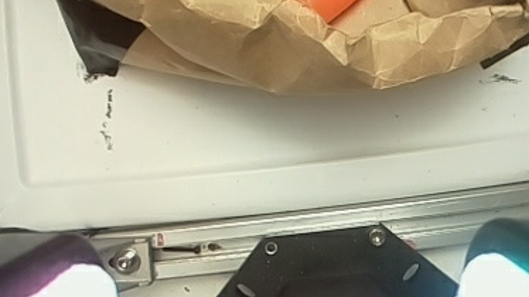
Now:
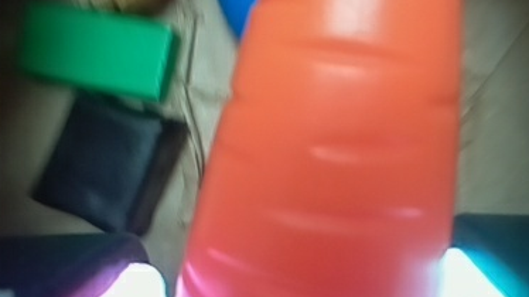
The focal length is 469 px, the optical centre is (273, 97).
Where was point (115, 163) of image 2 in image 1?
out of view
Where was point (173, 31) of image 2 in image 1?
out of view
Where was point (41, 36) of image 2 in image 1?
out of view
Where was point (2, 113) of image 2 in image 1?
out of view
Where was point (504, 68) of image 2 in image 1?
out of view
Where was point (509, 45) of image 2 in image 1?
out of view
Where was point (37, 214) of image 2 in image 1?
out of view
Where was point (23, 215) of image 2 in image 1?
out of view
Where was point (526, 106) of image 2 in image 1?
out of view
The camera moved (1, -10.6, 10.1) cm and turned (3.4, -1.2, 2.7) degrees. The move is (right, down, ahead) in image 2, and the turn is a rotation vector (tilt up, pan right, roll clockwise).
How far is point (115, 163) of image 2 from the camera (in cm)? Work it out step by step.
Match in image 1: out of view, so can't triangulate
Estimated depth: about 17.5 cm
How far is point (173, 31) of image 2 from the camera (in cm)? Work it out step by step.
Match in image 1: out of view, so can't triangulate
Estimated depth: about 18.3 cm
